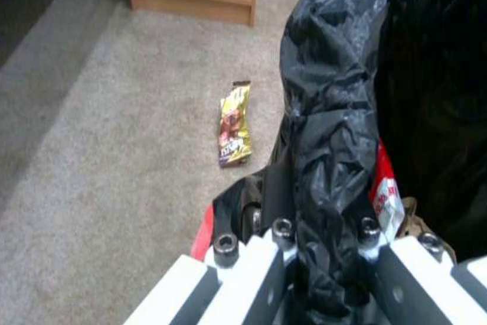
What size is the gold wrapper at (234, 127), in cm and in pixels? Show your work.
Real span ≈ 18.6 cm
Edges: (233, 84), (235, 164)
Span in the image = √((235 - 233)² + (164 - 84)²) = 80 px
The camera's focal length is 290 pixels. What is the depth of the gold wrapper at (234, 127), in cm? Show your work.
Distance = focal length × real span / span in the image = 290 × 18.6 / 80 = 67.4 cm
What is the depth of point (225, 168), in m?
0.626
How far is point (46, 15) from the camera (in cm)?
79.0
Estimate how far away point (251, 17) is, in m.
0.960
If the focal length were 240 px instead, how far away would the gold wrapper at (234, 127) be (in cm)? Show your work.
Distance = focal length × real span / span in the image = 240 × 18.6 / 80 = 55.8 cm
